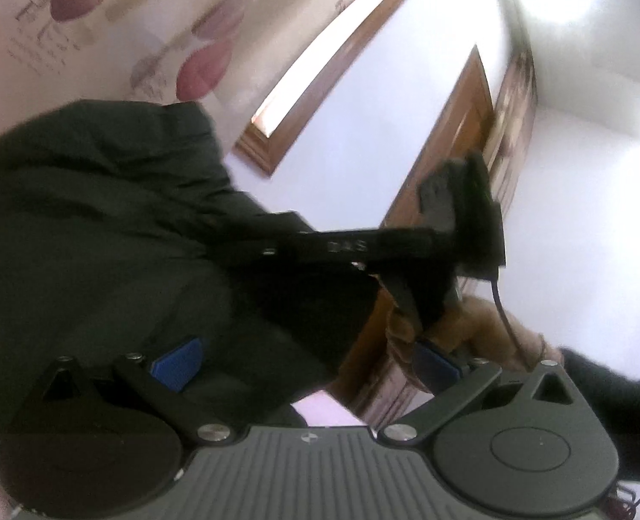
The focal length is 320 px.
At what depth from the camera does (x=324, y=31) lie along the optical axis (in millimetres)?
654

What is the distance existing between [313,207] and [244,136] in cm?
29.5

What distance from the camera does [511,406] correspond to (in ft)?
0.206

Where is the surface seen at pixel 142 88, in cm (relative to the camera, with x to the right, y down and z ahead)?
(-31.1, -30.6, 44.4)

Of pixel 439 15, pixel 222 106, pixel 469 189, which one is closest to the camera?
pixel 469 189

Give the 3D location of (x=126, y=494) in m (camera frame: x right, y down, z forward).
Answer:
(-0.032, 0.039, 0.035)

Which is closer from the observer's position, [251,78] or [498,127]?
[251,78]

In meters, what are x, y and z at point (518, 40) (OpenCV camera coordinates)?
(1.262, -1.365, 1.343)

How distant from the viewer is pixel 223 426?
6.1 cm

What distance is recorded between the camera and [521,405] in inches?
2.46

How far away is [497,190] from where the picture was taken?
1.448 meters

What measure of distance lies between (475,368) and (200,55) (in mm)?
610

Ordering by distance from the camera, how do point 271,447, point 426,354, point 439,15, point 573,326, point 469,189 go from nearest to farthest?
1. point 271,447
2. point 426,354
3. point 469,189
4. point 439,15
5. point 573,326

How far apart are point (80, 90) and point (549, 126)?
2412mm

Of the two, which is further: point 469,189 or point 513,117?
point 513,117

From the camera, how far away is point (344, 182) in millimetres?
923

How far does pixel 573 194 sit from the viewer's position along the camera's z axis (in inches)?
59.19

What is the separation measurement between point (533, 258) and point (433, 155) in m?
0.964

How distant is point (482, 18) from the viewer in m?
1.091

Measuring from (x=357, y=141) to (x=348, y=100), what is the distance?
0.131 meters

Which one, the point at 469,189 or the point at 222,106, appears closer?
the point at 469,189

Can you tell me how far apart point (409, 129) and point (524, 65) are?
126.4 cm

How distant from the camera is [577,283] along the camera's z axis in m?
1.419
